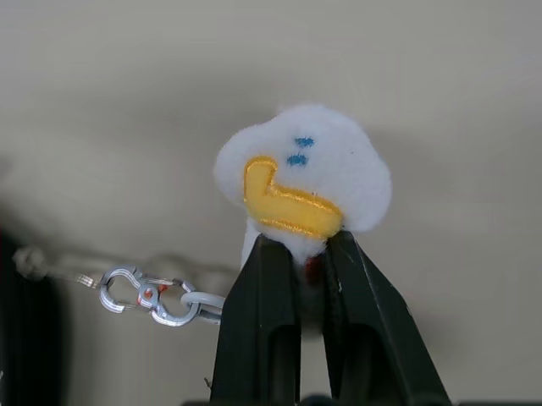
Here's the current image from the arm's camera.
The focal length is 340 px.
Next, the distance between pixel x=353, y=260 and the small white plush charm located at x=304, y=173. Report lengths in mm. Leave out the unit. 24
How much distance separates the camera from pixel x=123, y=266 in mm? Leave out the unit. 127
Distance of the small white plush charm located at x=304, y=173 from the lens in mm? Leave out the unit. 82
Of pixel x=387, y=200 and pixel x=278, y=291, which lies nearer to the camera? pixel x=278, y=291
